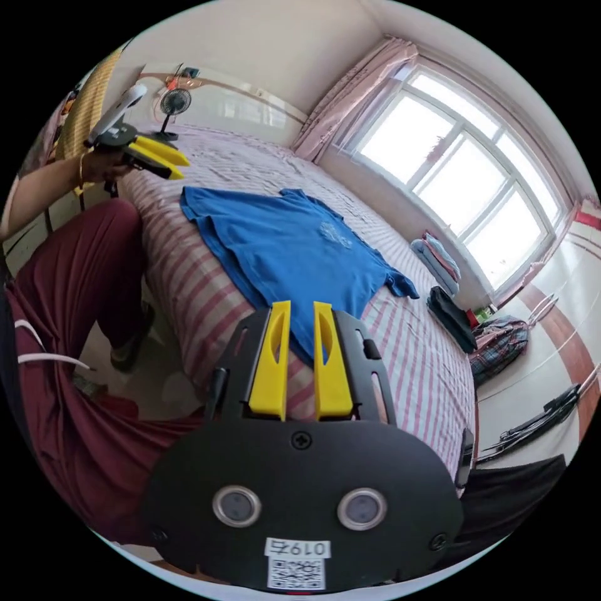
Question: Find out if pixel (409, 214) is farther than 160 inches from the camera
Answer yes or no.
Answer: no

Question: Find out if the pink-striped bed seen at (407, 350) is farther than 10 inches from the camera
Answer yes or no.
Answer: yes

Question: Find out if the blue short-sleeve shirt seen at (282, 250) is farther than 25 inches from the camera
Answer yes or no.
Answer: no

